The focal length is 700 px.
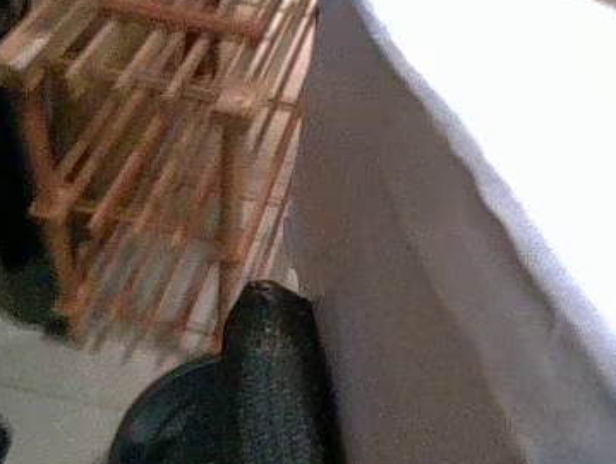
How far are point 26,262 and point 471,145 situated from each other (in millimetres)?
804

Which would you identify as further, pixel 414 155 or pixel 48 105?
pixel 48 105

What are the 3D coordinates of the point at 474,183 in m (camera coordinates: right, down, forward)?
(0.015, -0.004, 0.063)

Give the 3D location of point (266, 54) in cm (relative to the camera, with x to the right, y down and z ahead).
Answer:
(-3.7, -15.5, 61.1)

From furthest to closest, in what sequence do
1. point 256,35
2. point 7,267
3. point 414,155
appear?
point 7,267
point 256,35
point 414,155

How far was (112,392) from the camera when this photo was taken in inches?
32.98

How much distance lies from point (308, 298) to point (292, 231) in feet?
0.04

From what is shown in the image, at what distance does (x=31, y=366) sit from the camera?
84.6 cm

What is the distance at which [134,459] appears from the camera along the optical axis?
1.953 ft

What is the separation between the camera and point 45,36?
0.59 meters

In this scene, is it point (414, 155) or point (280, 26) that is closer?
point (414, 155)

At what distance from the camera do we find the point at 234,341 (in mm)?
76

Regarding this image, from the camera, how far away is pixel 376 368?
0.214 feet

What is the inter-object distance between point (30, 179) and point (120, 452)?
290mm

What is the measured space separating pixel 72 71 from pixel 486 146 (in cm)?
55.0

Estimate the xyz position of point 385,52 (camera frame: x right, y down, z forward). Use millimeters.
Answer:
(8, -19, 74)

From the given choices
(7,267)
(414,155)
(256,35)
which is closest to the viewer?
(414,155)

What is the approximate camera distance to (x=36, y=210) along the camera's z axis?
2.242ft

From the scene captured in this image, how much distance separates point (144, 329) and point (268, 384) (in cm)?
86.5

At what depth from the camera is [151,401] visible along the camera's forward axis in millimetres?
610

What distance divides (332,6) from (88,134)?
0.69 meters

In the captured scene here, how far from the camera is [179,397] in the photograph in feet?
2.10

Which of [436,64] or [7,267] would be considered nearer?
[436,64]
